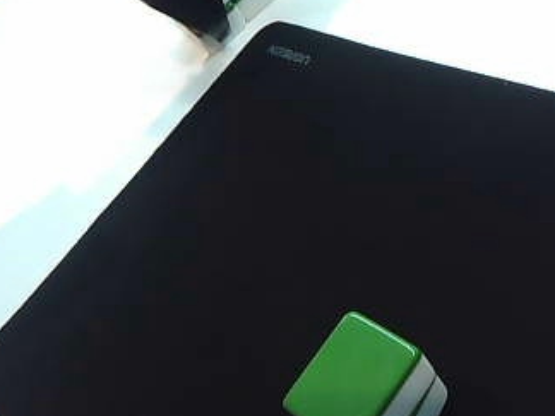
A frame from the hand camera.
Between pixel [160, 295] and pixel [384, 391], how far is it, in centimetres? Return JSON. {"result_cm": 16.6}
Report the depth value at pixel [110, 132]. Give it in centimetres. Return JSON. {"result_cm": 51.3}
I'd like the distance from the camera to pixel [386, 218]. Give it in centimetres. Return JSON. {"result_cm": 36.5}
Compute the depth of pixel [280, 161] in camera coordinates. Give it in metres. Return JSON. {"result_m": 0.418}
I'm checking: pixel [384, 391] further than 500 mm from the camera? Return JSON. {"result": false}
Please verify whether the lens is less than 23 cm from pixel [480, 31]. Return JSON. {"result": false}
